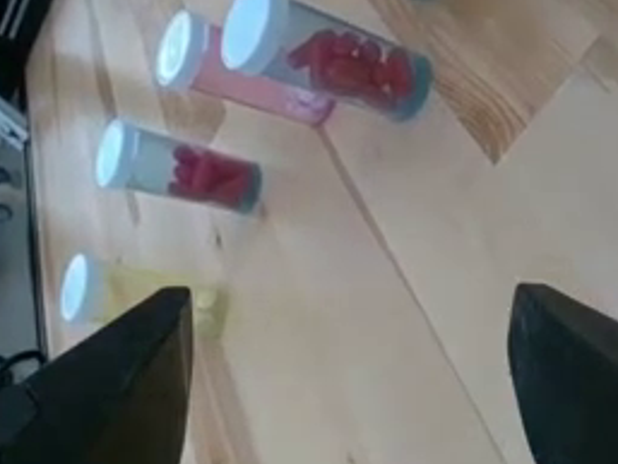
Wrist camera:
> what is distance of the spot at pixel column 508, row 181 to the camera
roughly 209 millimetres
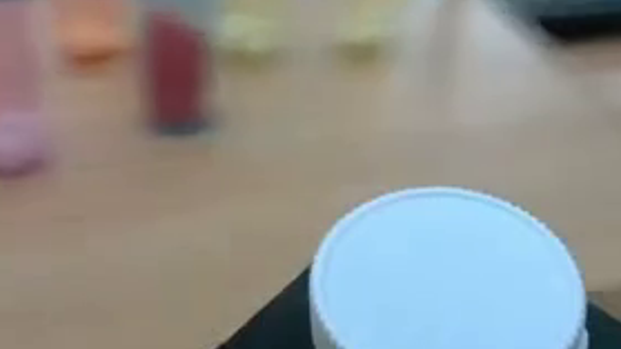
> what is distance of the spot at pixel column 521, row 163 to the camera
roughly 235 millimetres
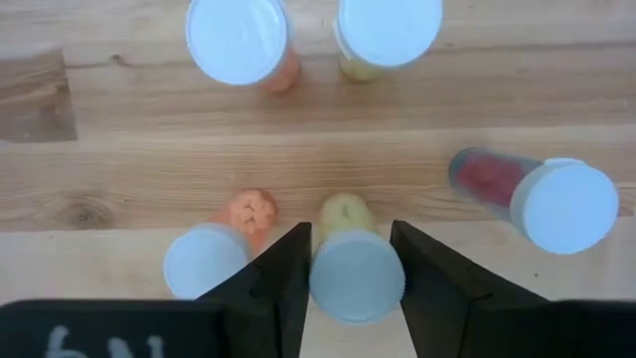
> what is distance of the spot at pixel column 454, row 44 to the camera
roughly 136 millimetres
